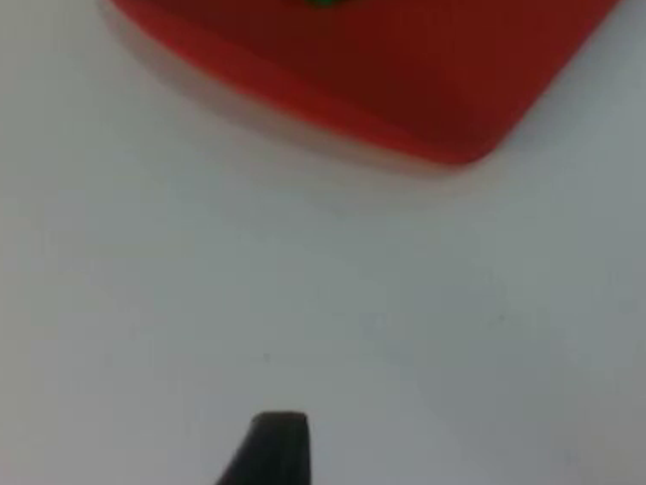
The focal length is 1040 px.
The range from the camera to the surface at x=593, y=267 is 477 millimeters.
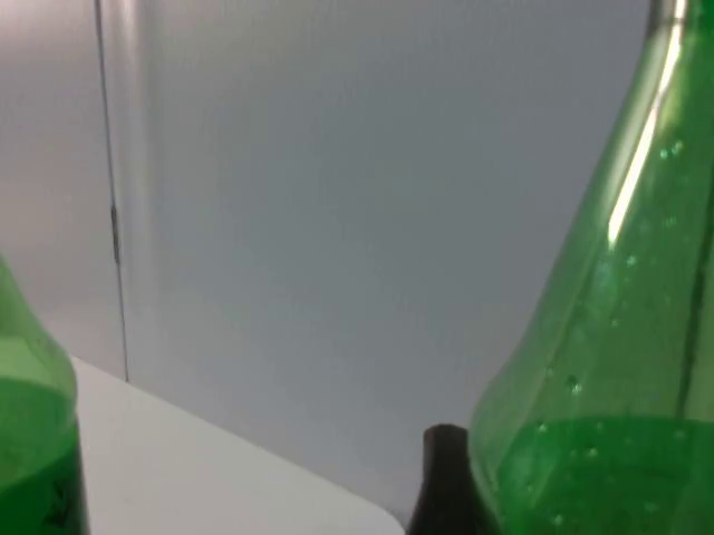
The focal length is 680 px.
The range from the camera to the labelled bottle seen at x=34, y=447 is 573 millimeters.
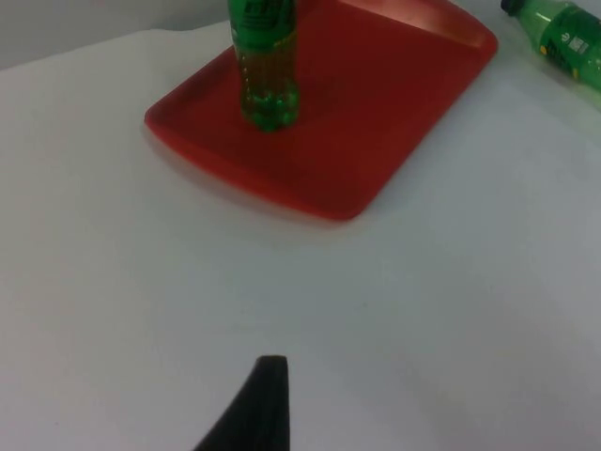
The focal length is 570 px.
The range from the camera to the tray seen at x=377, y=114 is 612 millimeters.
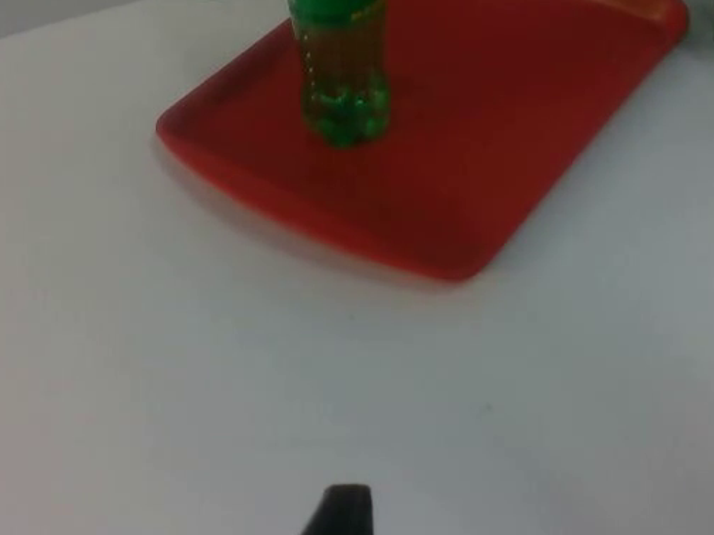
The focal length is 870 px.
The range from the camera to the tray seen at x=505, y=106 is 624 millimeters.
